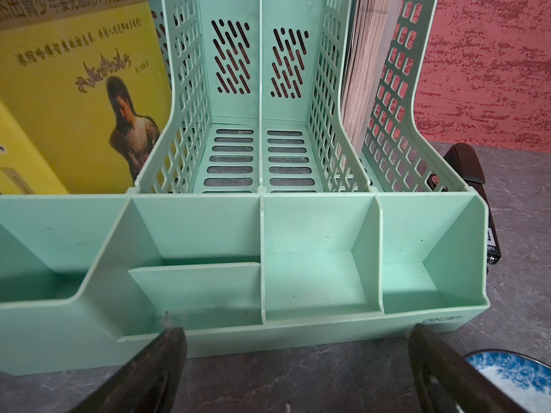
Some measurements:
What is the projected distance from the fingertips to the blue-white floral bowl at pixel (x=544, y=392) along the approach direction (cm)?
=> Roughly 0.9 centimetres
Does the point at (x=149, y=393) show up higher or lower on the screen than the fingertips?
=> Lower
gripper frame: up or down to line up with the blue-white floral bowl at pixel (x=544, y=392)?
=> Down
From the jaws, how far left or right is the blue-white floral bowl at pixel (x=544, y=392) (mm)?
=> Right by 139 millimetres
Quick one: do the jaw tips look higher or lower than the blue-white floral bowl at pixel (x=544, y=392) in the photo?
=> Higher
